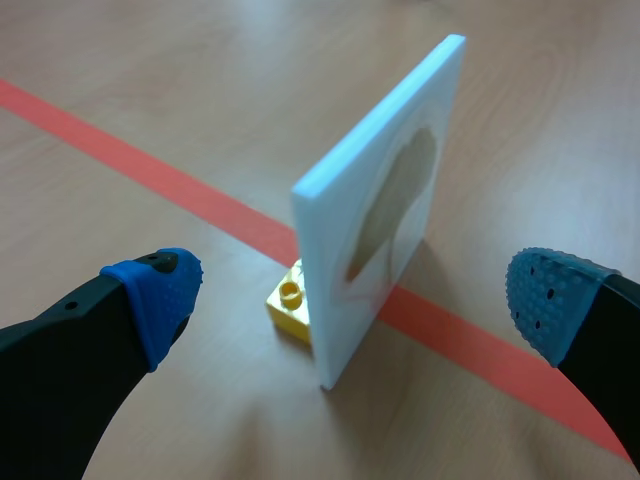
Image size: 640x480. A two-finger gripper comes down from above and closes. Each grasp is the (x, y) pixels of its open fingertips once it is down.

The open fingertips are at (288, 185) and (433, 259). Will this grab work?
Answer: Yes

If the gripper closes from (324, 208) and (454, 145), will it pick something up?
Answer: No

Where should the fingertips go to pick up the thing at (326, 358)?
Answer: [[333, 140], [462, 215]]

